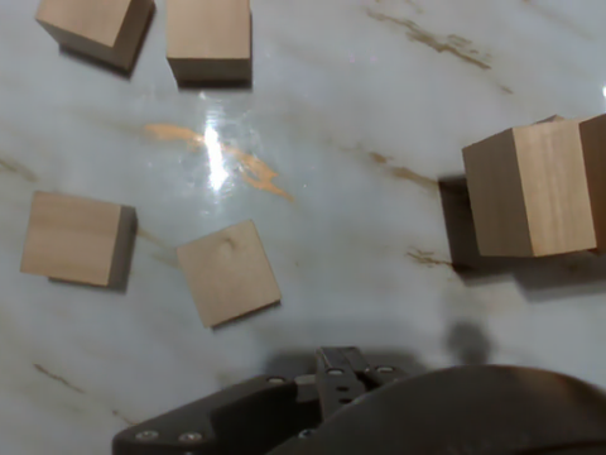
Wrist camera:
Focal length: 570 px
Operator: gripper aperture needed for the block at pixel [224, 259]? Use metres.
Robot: 0.047 m
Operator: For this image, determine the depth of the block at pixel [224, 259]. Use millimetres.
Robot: 327 mm
